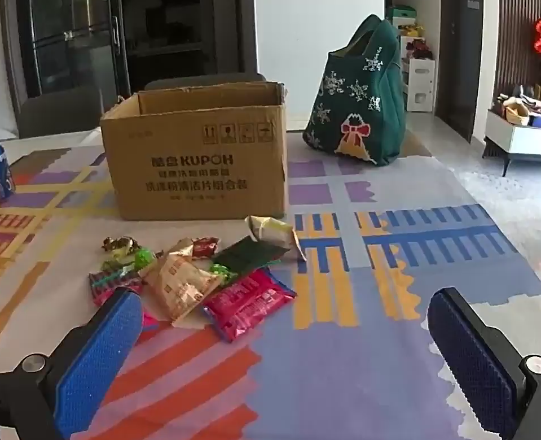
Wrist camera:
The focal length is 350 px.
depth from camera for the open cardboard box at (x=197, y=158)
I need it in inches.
16.1
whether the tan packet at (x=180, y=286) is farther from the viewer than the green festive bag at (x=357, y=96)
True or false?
false
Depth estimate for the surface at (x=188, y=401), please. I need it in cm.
24.1
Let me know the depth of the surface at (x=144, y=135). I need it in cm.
39.3
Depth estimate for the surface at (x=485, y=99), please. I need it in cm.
226.7
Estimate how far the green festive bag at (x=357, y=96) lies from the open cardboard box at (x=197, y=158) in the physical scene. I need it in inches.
11.5
